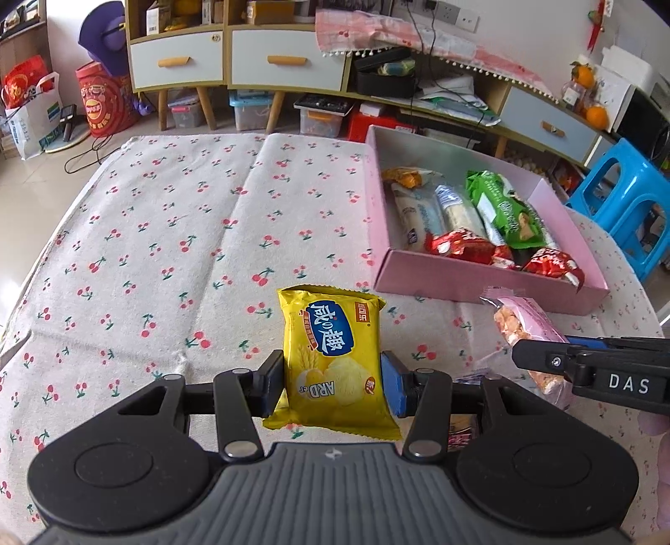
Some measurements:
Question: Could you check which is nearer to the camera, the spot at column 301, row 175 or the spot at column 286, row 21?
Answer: The spot at column 301, row 175

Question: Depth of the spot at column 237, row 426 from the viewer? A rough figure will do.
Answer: Around 67 millimeters

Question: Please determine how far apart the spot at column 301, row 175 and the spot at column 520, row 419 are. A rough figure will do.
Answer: Around 298 millimeters

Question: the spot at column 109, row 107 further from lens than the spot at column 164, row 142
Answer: Yes

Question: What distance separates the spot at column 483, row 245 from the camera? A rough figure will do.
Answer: Around 209 millimeters

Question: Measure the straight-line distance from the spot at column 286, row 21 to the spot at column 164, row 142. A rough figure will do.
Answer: Around 731 millimeters

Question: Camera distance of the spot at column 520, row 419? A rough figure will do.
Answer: Around 62 millimeters

